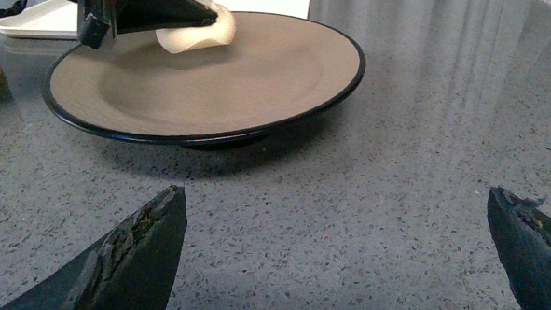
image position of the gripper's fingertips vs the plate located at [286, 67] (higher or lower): lower
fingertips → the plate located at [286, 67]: 22.4 cm
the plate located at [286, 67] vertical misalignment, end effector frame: 5.4 cm down
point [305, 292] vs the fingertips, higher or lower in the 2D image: lower
